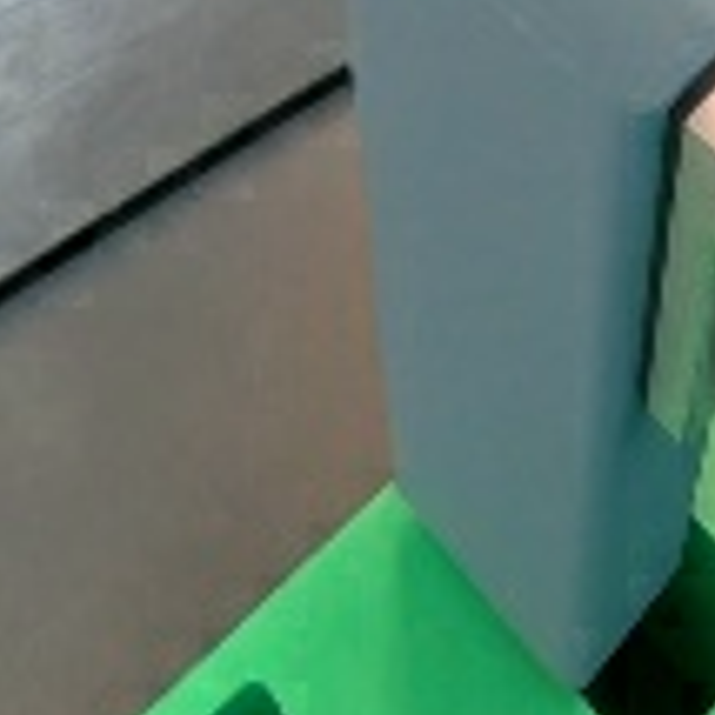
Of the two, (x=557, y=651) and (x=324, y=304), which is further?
(x=324, y=304)

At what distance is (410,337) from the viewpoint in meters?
0.165

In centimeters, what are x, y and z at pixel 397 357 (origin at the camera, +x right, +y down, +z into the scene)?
(0.7, 0.0, 17.3)

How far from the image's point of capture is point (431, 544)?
0.203m

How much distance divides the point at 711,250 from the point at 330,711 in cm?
10.7

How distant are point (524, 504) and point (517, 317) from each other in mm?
31

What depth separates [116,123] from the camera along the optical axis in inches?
13.45

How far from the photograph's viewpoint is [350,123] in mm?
348

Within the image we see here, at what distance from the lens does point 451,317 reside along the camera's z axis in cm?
15.2

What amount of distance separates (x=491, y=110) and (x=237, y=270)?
0.685 feet

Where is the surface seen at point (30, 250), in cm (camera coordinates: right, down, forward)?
(-9.8, -2.4, 33.5)

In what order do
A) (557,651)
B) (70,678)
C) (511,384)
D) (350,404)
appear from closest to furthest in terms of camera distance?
1. (511,384)
2. (557,651)
3. (70,678)
4. (350,404)

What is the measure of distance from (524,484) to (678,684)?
0.309 ft

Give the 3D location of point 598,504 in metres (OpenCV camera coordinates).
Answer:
(0.035, 0.016, 0.147)

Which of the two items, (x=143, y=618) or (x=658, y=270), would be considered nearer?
(x=658, y=270)

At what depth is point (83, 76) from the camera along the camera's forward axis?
0.340 metres

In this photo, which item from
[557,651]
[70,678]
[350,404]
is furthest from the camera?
[350,404]

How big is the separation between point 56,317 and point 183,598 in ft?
0.304

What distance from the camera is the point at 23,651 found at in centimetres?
27.3

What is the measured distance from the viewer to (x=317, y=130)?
34.9cm

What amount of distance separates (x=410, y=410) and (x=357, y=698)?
4.3 cm

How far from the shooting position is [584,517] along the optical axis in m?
0.149
